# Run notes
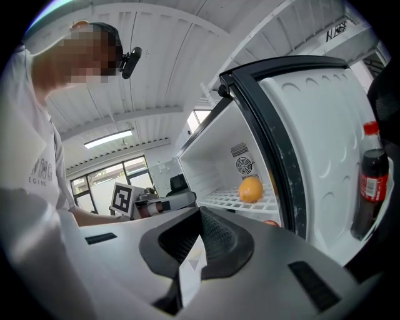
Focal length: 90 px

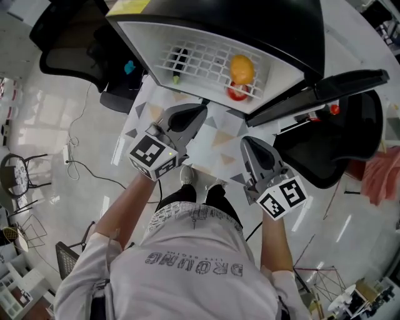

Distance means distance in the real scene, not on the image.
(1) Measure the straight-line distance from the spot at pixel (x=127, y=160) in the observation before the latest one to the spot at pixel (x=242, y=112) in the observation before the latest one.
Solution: 4.21 metres
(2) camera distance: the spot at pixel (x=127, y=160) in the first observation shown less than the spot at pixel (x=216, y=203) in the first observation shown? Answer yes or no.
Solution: no
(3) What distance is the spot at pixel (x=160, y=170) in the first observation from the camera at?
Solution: 3.21 metres
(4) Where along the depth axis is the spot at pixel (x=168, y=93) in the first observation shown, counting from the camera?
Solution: 1.74 metres
